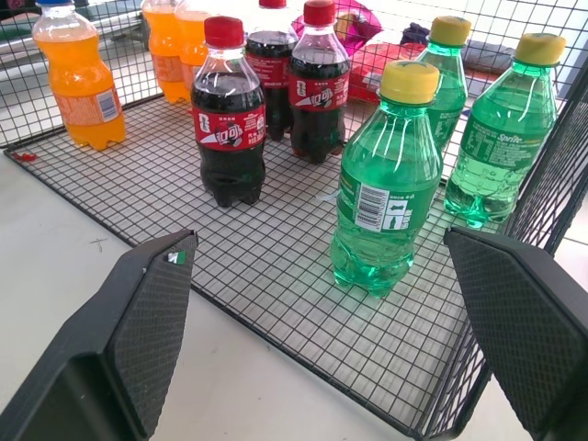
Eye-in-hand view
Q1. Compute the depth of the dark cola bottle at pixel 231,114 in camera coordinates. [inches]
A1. From the viewpoint of this photo, the dark cola bottle at pixel 231,114 is 11.3 inches away.

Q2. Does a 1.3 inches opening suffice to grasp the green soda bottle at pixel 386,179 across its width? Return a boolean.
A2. False

